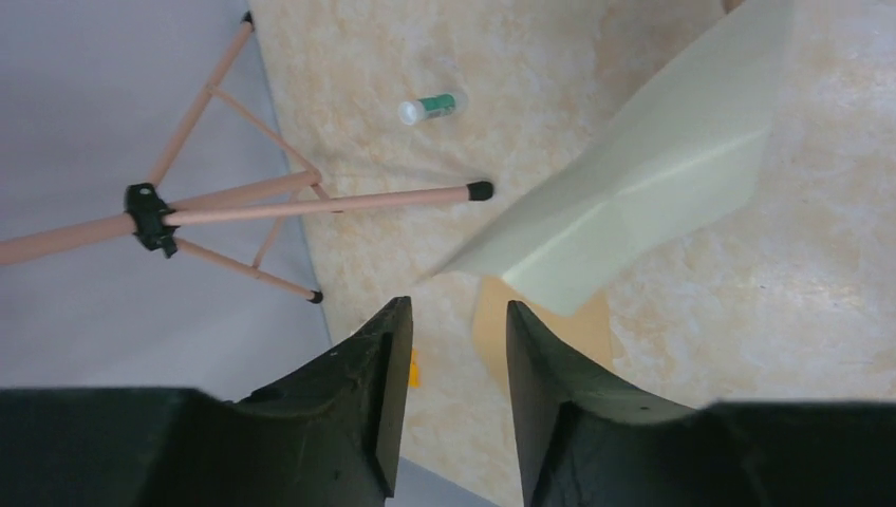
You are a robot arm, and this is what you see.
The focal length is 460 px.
- Is the green-and-white glue stick sitting left or right of the fingertips?
- left
- In the approach direction, what's the distance between the fingertips and the green-and-white glue stick?
- 28.4 cm
